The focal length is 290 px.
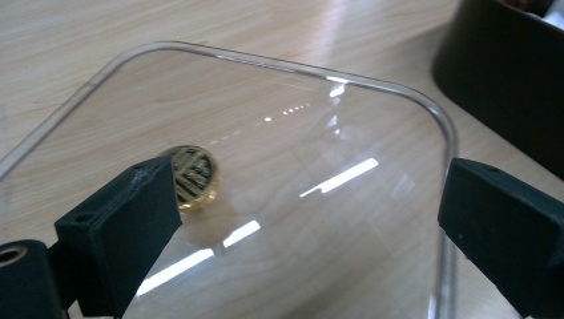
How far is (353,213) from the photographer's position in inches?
5.89

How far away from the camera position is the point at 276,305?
0.126 meters

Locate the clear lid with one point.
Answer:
[280, 173]

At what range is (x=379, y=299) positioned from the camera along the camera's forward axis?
12.6cm

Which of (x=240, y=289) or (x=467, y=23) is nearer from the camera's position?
(x=240, y=289)

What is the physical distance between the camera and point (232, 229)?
0.147 meters

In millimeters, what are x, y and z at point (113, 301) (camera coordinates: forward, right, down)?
(61, -36, 30)

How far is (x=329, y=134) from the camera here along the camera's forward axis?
180 millimetres

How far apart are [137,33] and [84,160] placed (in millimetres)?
137

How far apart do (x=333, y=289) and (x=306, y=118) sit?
0.339 feet

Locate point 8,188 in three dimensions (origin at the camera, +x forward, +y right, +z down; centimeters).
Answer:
(16.5, -15.7, 1.6)

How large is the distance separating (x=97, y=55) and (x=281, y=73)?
155 millimetres

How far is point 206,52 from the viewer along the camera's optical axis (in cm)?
23.3

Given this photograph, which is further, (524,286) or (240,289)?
(240,289)

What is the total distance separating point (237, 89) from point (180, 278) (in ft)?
0.422

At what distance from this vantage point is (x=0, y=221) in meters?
0.153

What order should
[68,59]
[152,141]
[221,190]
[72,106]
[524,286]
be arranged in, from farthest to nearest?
[68,59] → [72,106] → [152,141] → [221,190] → [524,286]

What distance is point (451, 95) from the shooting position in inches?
7.53
